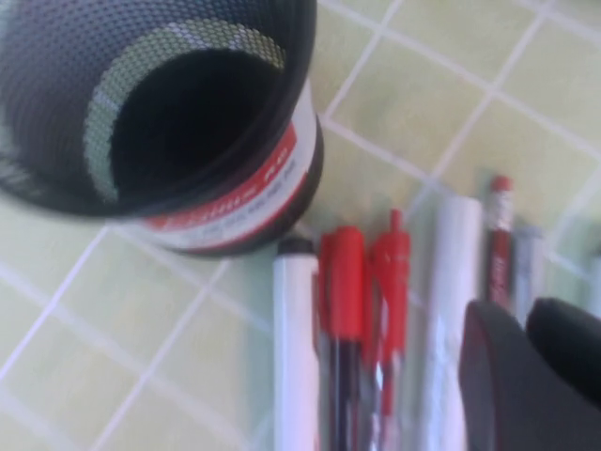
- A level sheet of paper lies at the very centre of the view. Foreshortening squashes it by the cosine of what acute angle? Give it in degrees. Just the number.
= 10
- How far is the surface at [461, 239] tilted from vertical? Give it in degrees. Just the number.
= 70
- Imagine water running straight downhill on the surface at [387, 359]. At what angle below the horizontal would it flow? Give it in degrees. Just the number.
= 7
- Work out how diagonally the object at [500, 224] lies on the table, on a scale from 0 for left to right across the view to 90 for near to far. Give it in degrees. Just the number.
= 84
